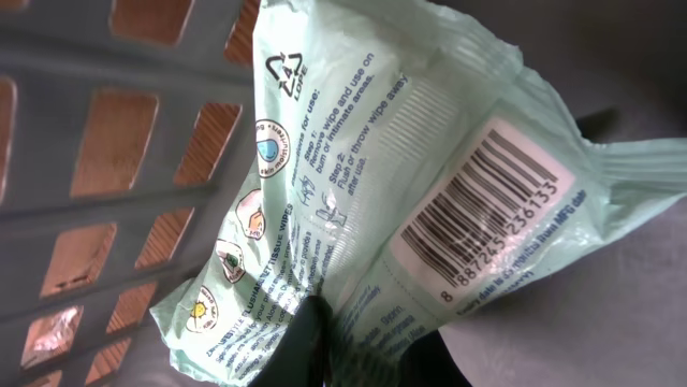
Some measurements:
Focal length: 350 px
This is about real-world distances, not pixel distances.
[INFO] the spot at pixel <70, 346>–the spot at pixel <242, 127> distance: 3.5 in
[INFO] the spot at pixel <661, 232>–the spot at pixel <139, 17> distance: 4.2 in
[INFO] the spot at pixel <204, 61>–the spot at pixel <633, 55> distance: 3.4 in
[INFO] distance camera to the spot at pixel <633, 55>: 2.7 in
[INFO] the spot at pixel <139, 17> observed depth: 2.2 in
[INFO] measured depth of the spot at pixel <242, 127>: 3.7 in
